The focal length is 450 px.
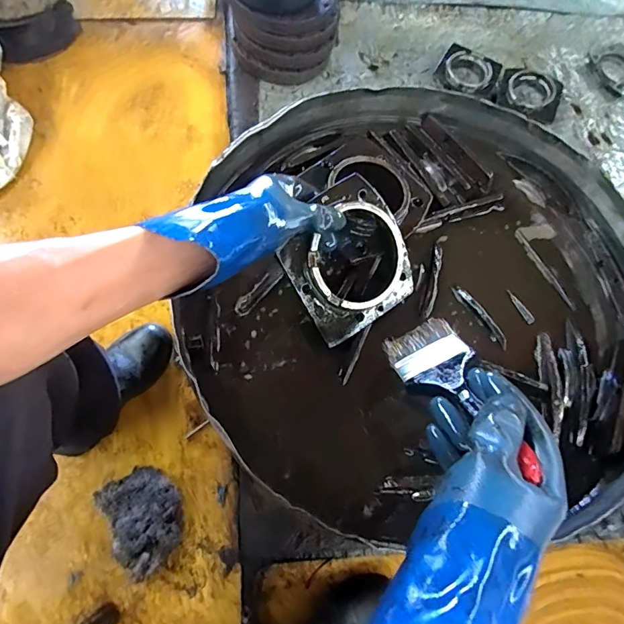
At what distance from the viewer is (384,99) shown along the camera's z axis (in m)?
0.645

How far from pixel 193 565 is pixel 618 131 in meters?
1.377

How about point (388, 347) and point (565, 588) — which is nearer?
point (388, 347)

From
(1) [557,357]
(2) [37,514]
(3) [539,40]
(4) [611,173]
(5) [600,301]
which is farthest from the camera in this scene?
(3) [539,40]

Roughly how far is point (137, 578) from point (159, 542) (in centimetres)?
5.7

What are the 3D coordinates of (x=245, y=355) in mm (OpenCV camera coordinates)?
(-78, 51, 527)

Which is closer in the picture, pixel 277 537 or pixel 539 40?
pixel 277 537

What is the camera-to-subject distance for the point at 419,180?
606 millimetres

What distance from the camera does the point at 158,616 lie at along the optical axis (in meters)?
0.726

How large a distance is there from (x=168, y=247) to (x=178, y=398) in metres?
0.551

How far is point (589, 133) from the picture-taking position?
3.737 ft

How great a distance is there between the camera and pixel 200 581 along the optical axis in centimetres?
75.1

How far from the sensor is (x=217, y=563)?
2.503 feet

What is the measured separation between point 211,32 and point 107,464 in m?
1.135

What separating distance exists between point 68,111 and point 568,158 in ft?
3.660

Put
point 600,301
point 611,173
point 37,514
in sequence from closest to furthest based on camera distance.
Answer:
1. point 600,301
2. point 37,514
3. point 611,173

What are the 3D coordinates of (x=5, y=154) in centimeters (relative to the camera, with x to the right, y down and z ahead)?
(-70.0, -35.9, 102.5)

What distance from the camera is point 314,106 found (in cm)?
62.8

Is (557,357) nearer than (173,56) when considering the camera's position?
Yes

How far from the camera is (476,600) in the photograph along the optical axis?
23.1cm

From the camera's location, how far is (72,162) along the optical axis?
3.517ft

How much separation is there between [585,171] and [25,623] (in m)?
1.067

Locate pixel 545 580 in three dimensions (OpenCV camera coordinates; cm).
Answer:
(41.1, 47.3, 79.3)
